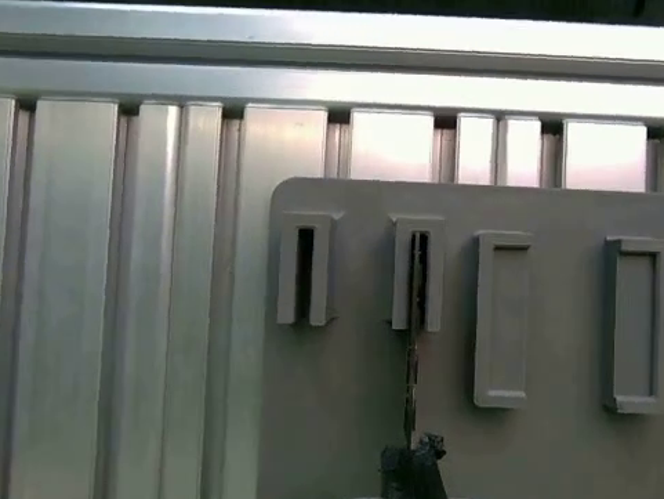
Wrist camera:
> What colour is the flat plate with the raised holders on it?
Grey
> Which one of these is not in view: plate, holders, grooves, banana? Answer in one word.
Banana
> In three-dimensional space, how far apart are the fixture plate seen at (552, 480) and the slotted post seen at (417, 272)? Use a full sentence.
The distance of the fixture plate seen at (552, 480) from the slotted post seen at (417, 272) is about 9.1 centimetres.
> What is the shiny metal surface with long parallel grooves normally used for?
It is used as a base for mounting or clamping parts and fixtures.
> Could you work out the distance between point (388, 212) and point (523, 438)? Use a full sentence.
The vector from point (388, 212) to point (523, 438) has a length of 9.3 centimetres.
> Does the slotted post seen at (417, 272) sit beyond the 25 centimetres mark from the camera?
no
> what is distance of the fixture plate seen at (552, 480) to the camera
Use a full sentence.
The distance between the lens and the fixture plate seen at (552, 480) is 18.8 centimetres.
